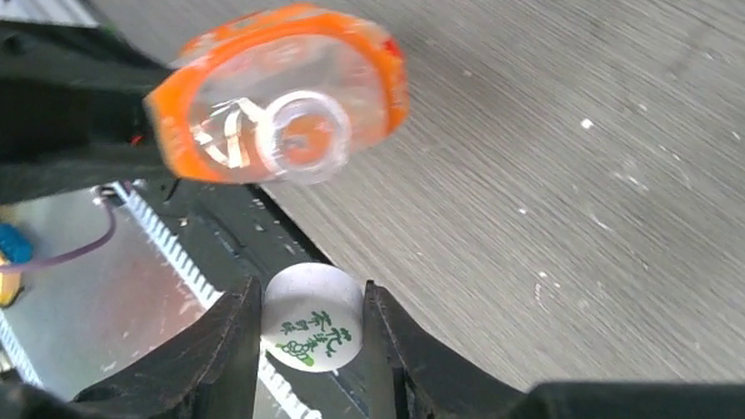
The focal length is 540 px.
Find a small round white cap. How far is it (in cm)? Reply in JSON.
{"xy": [313, 324], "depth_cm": 14.2}
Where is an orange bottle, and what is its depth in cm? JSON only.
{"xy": [284, 114], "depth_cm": 18.9}
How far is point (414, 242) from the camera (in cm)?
38.4
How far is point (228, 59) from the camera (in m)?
0.21
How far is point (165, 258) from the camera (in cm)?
54.9
